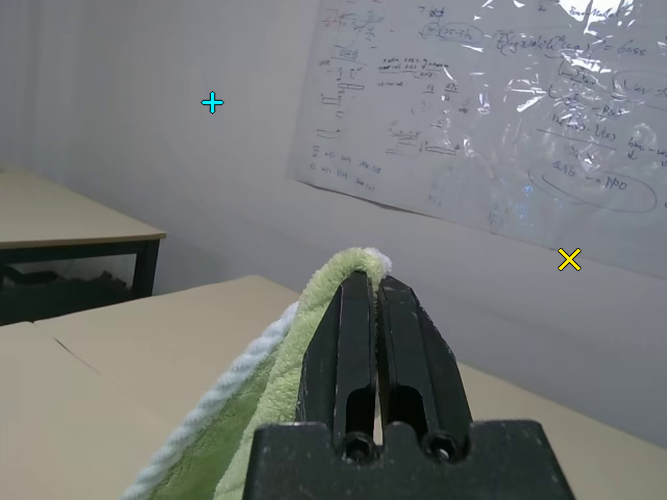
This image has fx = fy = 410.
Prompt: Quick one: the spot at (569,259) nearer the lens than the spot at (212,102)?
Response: Yes.

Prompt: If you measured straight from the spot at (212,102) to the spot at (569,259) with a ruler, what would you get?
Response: 1.31 m.

